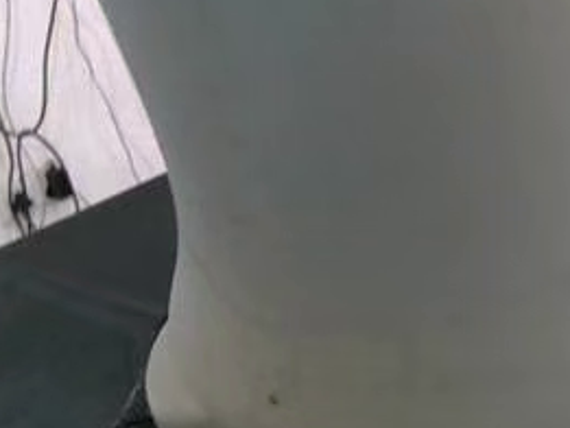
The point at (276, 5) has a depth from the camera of 52mm.
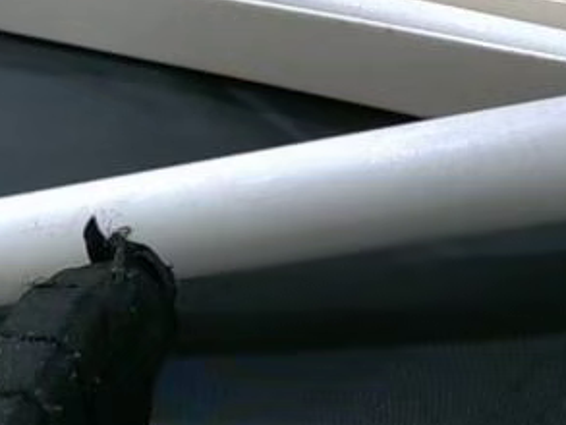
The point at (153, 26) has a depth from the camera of 319mm.
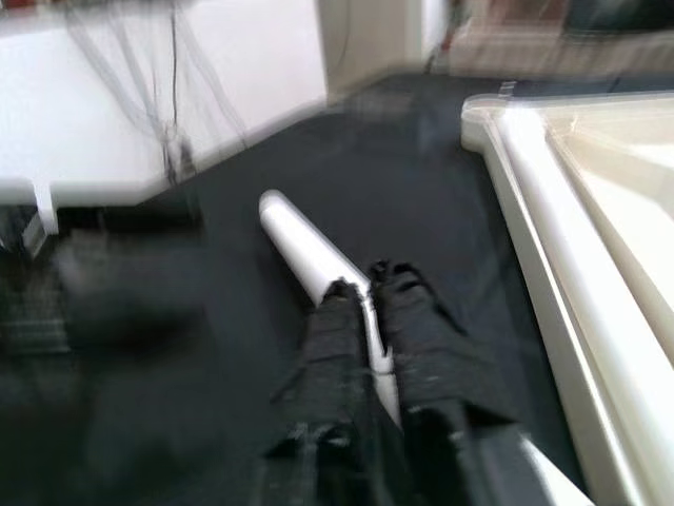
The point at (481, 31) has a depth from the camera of 910mm.
